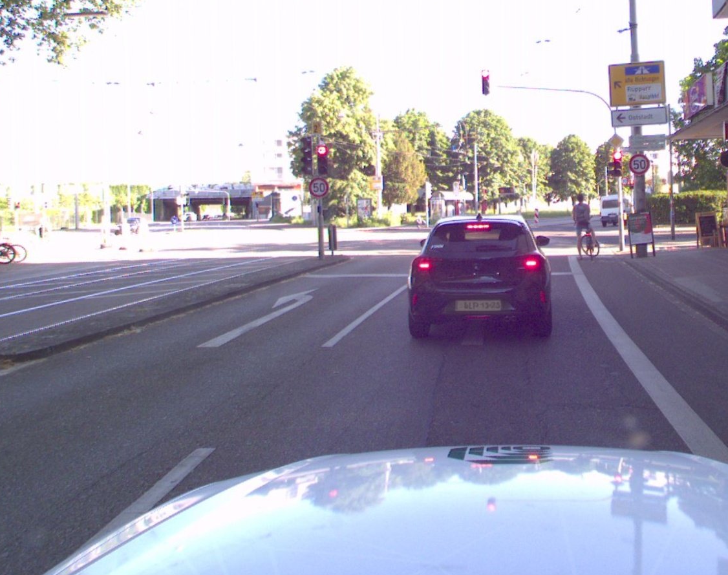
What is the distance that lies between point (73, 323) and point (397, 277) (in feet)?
22.1

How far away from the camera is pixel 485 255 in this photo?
273 inches

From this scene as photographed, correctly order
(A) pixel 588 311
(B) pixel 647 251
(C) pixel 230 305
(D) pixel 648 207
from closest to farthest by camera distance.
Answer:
(A) pixel 588 311 → (C) pixel 230 305 → (B) pixel 647 251 → (D) pixel 648 207

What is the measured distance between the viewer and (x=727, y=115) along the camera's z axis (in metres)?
12.1

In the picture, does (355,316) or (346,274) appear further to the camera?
(346,274)

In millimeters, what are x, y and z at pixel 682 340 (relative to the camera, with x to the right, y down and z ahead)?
(3560, 611, 6557)

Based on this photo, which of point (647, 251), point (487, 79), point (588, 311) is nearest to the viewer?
point (588, 311)

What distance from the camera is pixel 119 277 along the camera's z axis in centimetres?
1710

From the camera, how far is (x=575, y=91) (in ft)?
62.7

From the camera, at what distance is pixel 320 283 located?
13.7 metres

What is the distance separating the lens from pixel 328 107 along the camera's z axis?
189ft

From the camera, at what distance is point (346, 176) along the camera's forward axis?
63.1 m

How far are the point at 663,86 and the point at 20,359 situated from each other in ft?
50.3

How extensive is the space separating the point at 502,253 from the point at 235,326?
3.84m

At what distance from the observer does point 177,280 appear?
15.4 metres

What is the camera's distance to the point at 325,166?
62220 millimetres

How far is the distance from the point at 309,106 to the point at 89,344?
5305cm

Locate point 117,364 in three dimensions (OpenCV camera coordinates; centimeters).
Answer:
(-236, 71, 708)

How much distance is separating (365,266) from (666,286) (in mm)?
8535

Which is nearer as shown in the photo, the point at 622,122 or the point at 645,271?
the point at 645,271

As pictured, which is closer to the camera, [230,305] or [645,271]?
[230,305]

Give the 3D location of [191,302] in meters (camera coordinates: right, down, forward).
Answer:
(-2.54, 0.17, 10.61)

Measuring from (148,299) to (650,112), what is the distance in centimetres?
1296
